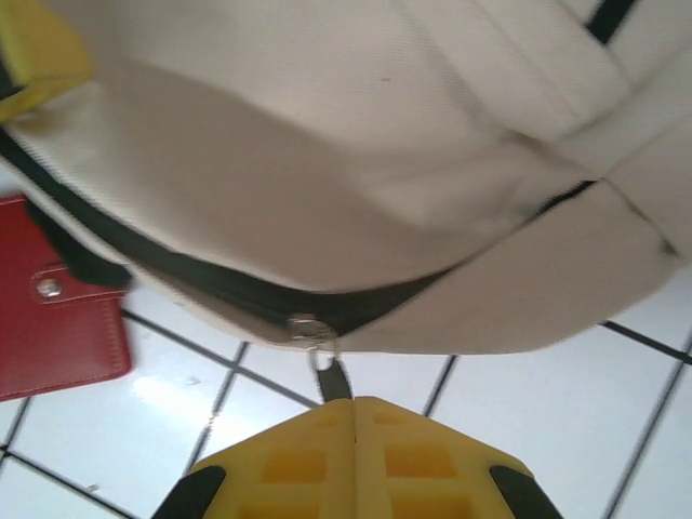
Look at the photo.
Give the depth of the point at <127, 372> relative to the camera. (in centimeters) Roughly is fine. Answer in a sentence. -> The point at <127, 372> is at a depth of 22 cm.
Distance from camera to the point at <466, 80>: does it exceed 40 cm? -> No.
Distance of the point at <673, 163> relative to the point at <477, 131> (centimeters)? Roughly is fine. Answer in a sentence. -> The point at <477, 131> and the point at <673, 163> are 7 cm apart.
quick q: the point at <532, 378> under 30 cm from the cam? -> Yes.
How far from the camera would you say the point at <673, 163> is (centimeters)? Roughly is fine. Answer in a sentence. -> From the lens, the point at <673, 163> is about 16 cm away.
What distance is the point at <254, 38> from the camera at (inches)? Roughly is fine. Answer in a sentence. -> The distance from the camera to the point at <254, 38> is 7 in.
